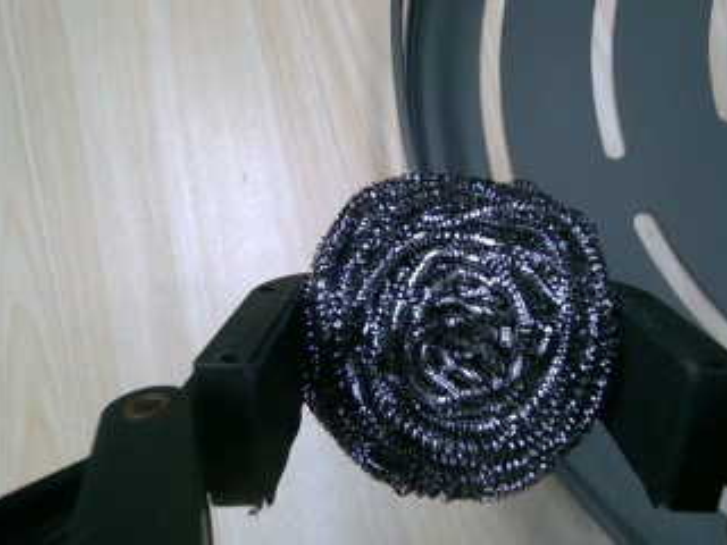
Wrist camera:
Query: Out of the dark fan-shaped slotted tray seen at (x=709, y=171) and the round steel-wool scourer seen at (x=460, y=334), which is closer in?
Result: The round steel-wool scourer
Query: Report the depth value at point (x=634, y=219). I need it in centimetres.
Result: 16.3 centimetres
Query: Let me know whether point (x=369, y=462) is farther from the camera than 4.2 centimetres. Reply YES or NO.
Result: YES
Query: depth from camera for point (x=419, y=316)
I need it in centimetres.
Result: 6.6 centimetres
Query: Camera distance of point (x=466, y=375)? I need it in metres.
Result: 0.064 metres
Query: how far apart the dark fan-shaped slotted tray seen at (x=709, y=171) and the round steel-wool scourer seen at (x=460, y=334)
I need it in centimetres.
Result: 15.0 centimetres
